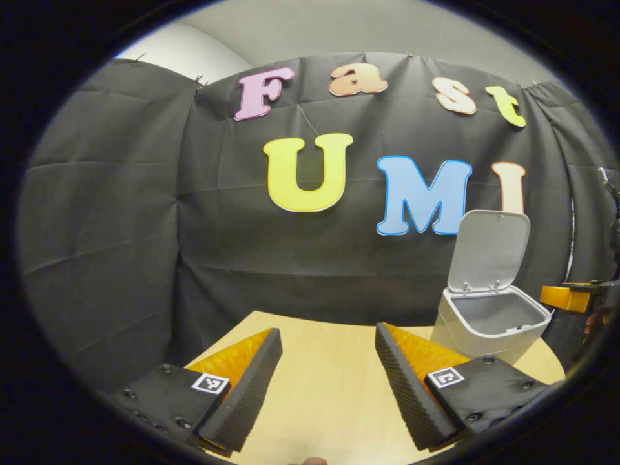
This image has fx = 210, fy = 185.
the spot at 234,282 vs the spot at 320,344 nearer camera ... the spot at 320,344
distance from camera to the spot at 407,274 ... 0.707 meters
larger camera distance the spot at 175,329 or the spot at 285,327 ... the spot at 175,329
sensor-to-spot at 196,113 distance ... 0.867 meters
